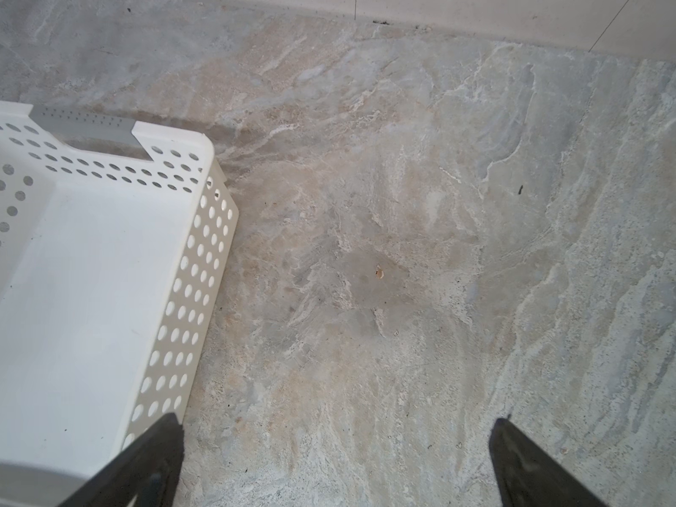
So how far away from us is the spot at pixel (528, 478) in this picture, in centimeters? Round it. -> 7 centimeters.
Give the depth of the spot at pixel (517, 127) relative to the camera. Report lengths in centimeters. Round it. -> 31 centimeters or so.
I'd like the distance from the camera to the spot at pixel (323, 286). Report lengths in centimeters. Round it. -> 27 centimeters, roughly.
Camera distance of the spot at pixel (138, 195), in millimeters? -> The camera is 299 millimeters from the spot at pixel (138, 195).
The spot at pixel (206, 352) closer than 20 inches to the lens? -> Yes
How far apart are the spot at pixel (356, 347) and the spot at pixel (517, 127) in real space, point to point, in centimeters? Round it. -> 29 centimeters or so.
